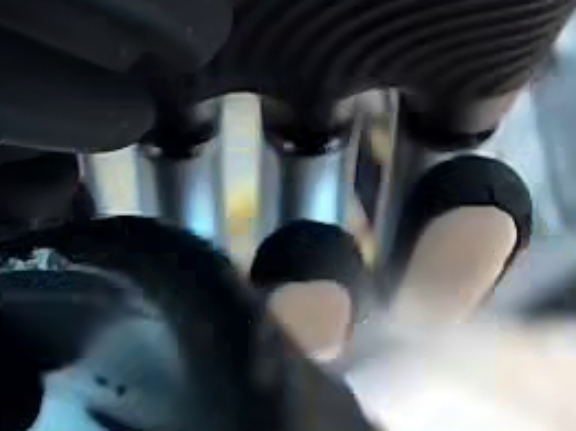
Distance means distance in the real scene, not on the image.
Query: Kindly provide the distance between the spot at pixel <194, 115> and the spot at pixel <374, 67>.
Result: 3.0 centimeters.
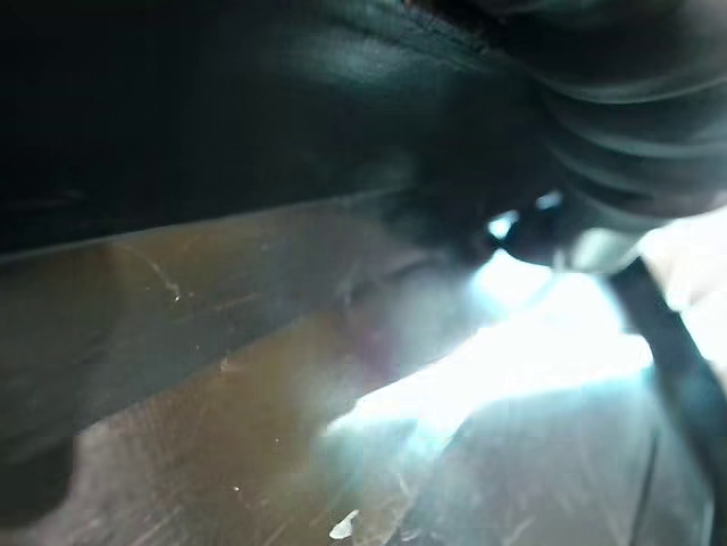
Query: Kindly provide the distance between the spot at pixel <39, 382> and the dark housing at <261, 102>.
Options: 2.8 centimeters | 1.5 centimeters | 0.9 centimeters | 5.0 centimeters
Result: 5.0 centimeters
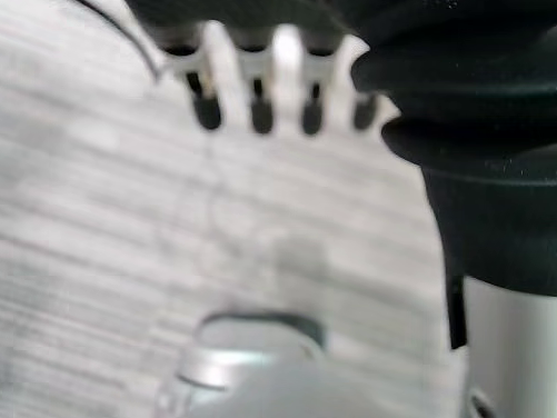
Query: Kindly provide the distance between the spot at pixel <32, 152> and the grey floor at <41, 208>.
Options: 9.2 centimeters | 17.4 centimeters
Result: 9.2 centimeters
